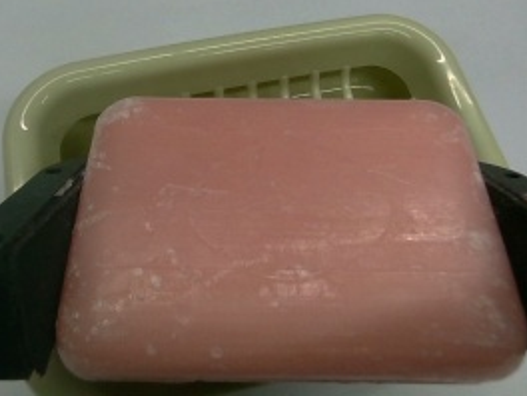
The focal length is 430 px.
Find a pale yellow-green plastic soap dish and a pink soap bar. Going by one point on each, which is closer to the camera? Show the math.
Pale yellow-green plastic soap dish: at (370, 57), depth ≈ 12.9 cm
Pink soap bar: at (288, 251), depth ≈ 6.9 cm
Depths: 6.9 < 12.9
Answer: pink soap bar
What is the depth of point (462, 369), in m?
0.06
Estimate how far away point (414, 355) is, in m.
0.06
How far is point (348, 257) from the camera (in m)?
0.07
